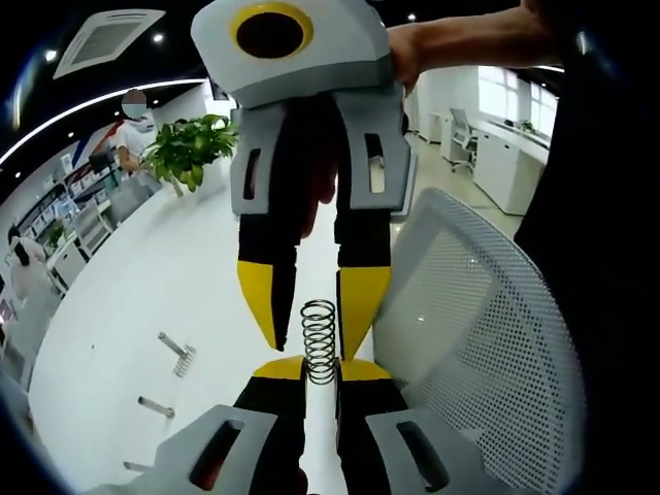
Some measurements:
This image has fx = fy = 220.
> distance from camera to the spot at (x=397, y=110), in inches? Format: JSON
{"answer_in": 2.9}
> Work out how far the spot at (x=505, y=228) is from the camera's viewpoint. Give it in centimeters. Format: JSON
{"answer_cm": 151.8}
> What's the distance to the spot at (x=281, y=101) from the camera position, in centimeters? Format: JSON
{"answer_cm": 8.5}
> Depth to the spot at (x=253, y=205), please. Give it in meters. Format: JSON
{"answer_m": 0.094}
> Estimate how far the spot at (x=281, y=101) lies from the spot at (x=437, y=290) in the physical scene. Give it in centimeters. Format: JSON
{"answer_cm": 22.6}
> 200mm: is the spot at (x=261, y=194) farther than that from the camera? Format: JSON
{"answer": false}
